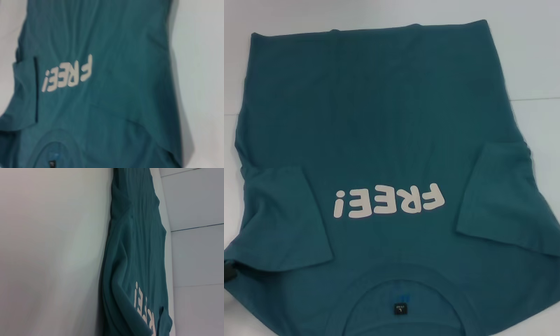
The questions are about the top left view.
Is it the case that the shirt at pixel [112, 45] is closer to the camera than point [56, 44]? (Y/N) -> Y.
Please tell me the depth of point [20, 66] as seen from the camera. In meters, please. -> 0.597 meters.
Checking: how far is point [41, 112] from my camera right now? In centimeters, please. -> 48.2 centimeters.
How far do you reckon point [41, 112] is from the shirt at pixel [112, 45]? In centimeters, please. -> 23.6 centimeters.
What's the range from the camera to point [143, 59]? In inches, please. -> 12.3 inches.
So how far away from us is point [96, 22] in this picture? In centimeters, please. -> 42.0 centimeters.
